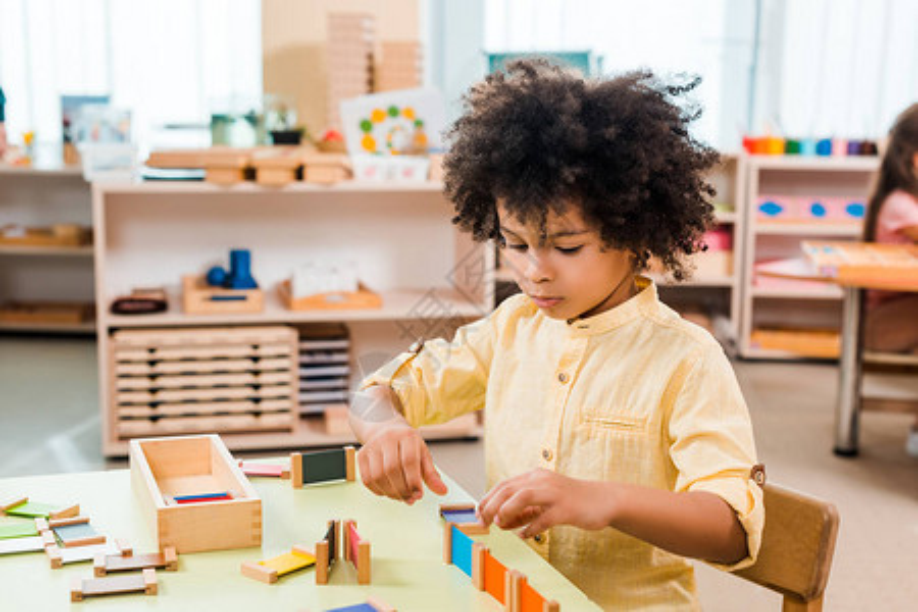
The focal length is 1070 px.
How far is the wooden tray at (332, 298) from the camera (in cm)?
327.0
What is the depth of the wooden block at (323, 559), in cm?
101.7
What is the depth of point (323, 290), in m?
3.29
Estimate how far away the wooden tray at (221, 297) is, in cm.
318.8
